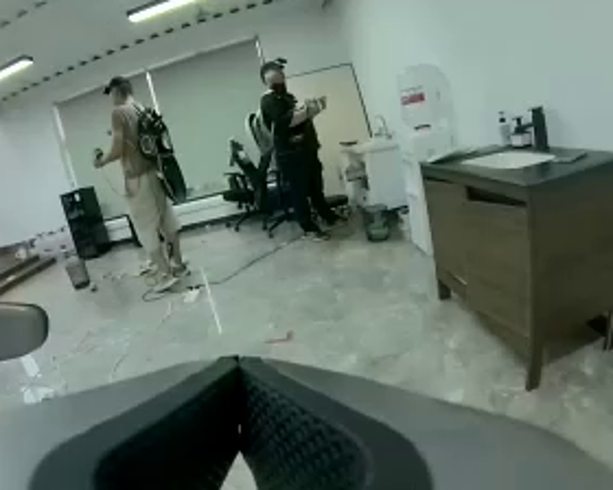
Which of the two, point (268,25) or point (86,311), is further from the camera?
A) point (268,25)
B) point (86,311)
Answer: A) point (268,25)
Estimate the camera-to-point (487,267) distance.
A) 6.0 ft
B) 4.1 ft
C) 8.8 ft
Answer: B) 4.1 ft
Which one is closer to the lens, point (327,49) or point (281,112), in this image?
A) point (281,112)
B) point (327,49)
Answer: A) point (281,112)
